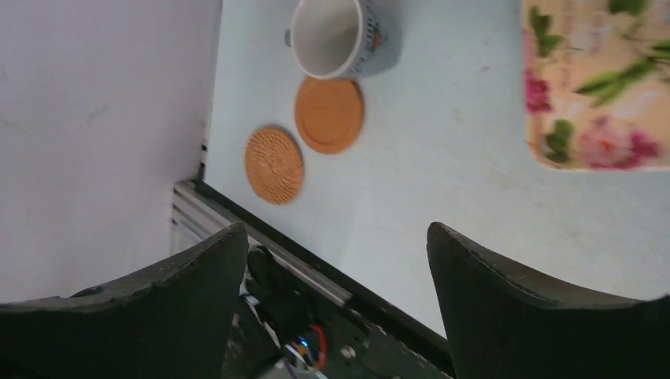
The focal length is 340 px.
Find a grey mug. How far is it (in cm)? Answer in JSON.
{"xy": [336, 35], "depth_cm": 29.7}
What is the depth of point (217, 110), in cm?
47.9
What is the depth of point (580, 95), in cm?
23.7
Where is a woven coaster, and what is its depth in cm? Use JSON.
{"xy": [273, 166], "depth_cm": 42.5}
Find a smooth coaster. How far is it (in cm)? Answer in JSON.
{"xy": [329, 114], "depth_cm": 36.3}
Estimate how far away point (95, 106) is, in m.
0.44
